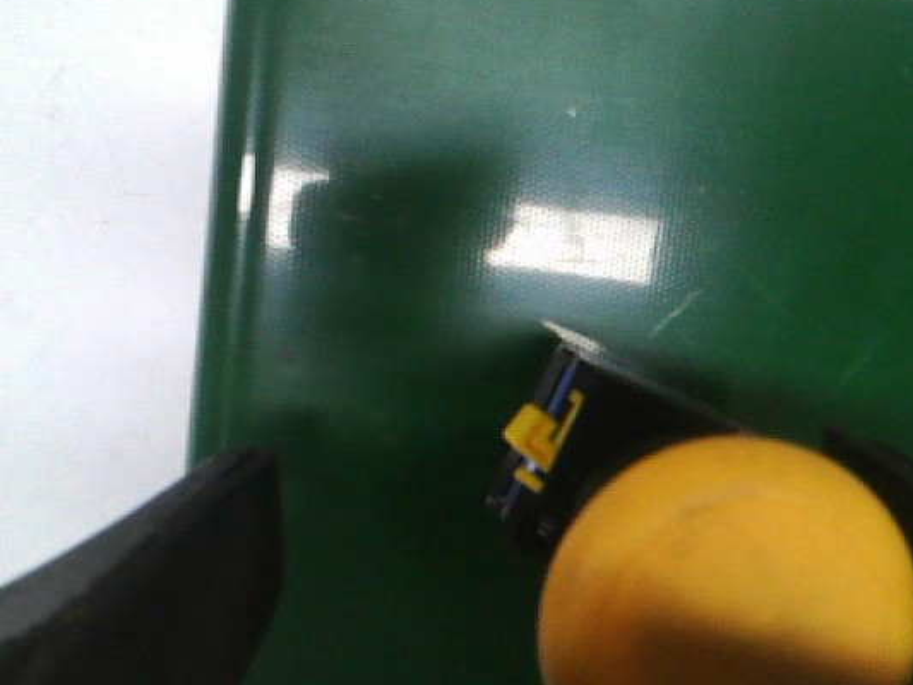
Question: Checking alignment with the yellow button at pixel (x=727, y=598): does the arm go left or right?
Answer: Right

